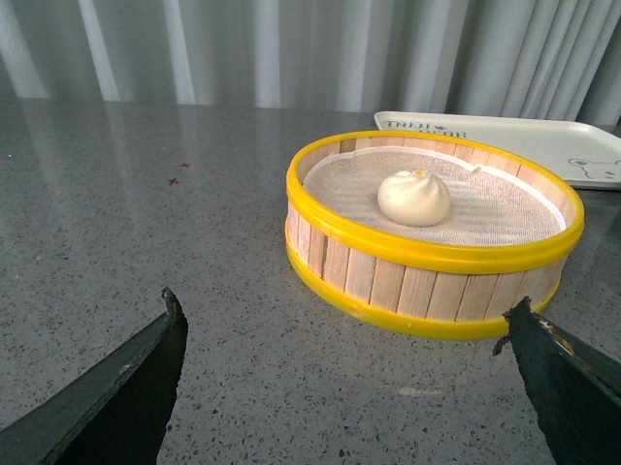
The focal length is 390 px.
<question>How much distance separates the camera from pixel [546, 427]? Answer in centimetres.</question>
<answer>9 cm</answer>
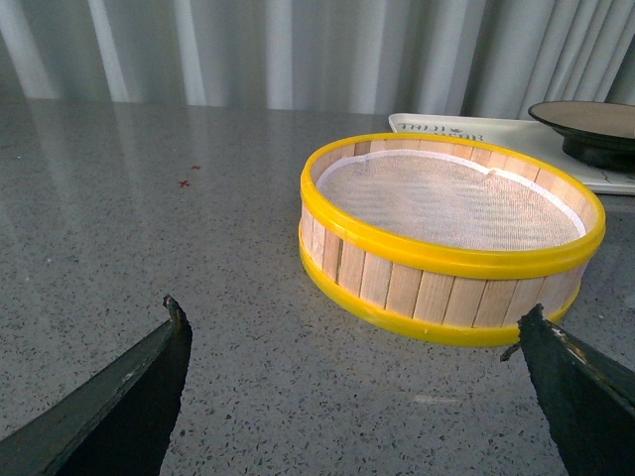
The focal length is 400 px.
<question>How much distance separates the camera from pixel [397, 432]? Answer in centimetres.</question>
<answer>19 cm</answer>
